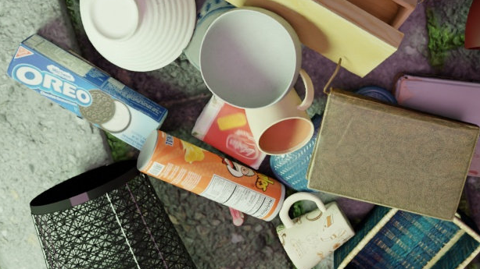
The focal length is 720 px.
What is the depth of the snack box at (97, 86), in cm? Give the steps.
Opposite edges: (17, 48), (157, 128)
True span across the view ≈ 23.4 cm
Apparent span = √((157 - 17)² + (128 - 48)²) = 161 px
Depth = focal length × true span / apparent span = 720 × 23.4 / 161 = 104.6 cm
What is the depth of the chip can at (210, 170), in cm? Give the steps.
Opposite edges: (142, 147), (281, 205)
True span across the view ≈ 21.8 cm
Apparent span = √((281 - 142)² + (205 - 147)²) = 151 px
Depth = focal length × true span / apparent span = 720 × 21.8 / 151 = 103.9 cm
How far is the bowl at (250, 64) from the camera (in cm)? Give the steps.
Opposite edges: (199, 57), (301, 57)
True span across the view ≈ 13.4 cm
Apparent span = 301 - 199 = 102 px
Depth = focal length × true span / apparent span = 720 × 13.4 / 102 = 94.6 cm
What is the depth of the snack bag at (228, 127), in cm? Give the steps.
Opposite edges: (196, 120), (265, 157)
True span across the view ≈ 11.6 cm
Apparent span = √((265 - 196)² + (157 - 120)²) = 78 px
Depth = focal length × true span / apparent span = 720 × 11.6 / 78 = 107.1 cm
